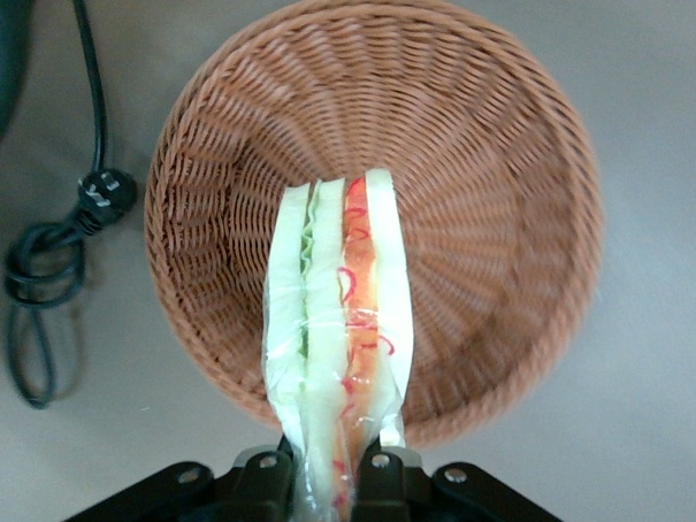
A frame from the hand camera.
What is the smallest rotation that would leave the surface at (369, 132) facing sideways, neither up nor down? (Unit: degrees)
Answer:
89 degrees.
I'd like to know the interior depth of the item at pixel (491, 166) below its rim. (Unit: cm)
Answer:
4.3 centimetres.
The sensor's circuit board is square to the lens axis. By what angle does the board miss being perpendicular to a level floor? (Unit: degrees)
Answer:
78 degrees.
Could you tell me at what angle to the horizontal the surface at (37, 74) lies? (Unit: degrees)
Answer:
0 degrees.
